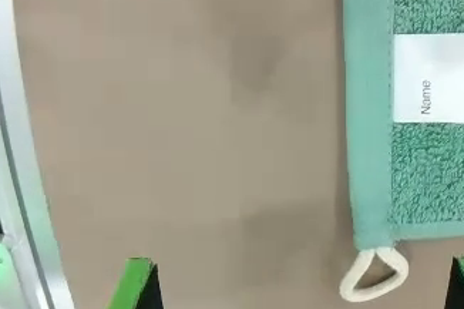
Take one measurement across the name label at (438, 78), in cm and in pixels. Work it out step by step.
Real size ≈ 3.2 cm
Opposite edges: (438, 34), (438, 123)
Size in the image = 123 − 34 = 89 px
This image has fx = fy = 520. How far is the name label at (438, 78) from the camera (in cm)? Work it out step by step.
Distance = focal length × real size / size in the image = 520 × 3.2 / 89 = 18.7 cm
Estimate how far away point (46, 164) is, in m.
0.201
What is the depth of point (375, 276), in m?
0.211
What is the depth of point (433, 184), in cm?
19.3
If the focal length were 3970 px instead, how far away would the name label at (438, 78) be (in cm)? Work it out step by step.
Distance = focal length × real size / size in the image = 3970 × 3.2 / 89 = 142.7 cm
